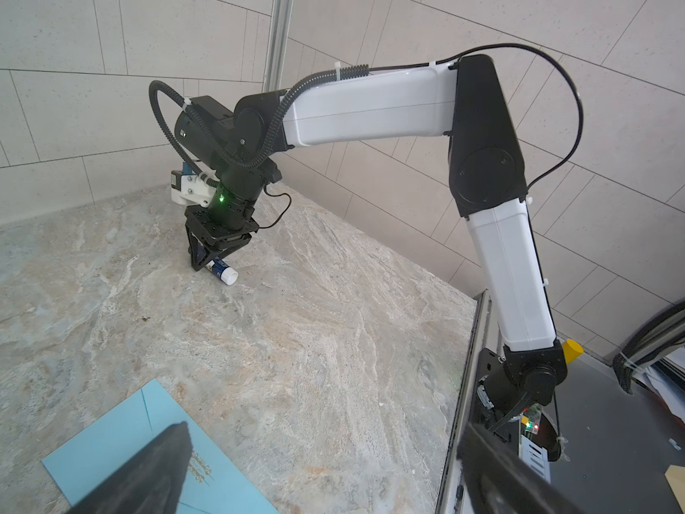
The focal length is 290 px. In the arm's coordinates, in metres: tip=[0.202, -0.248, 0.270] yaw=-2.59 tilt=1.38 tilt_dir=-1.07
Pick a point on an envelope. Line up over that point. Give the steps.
Envelope: at (216, 491)
Going straight down, the gripper lands: below the picture
Gap right in the picture: about -0.039 m
Gap up in the picture: about 0.062 m
Picture right, in the arm's axes = (cos(yaw), sin(yaw)) = (cos(-2.59), sin(-2.59)) = (-0.852, -0.524)
Picture up, in the arm's axes = (-sin(yaw), cos(yaw)) = (0.524, -0.852)
Move = gap right * picture right + gap up * picture up = -0.039 * (-0.852, -0.524) + 0.062 * (0.524, -0.852) = (0.066, -0.032) m
Goal = tip + move = (0.202, -0.248) + (0.066, -0.032) = (0.268, -0.280) m
Distance to move = sqrt(0.066^2 + (-0.032)^2) = 0.073 m
Already lined up (within 0.02 m)? 0.073 >= 0.02, so no
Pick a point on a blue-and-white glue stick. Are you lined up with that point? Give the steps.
Blue-and-white glue stick: at (216, 264)
Going straight down, the gripper lands: below the picture
Gap right in the picture: about -0.123 m
Gap up in the picture: about 0.357 m
Picture right, in the arm's axes = (cos(yaw), sin(yaw)) = (cos(-2.59), sin(-2.59)) = (-0.852, -0.524)
Picture up, in the arm's axes = (-sin(yaw), cos(yaw)) = (0.524, -0.852)
Move = gap right * picture right + gap up * picture up = -0.123 * (-0.852, -0.524) + 0.357 * (0.524, -0.852) = (0.292, -0.240) m
Goal = tip + move = (0.202, -0.248) + (0.292, -0.240) = (0.494, -0.488) m
Distance to move = sqrt(0.292^2 + (-0.240)^2) = 0.378 m
Lined up (within 0.02 m)? 0.378 >= 0.02, so no
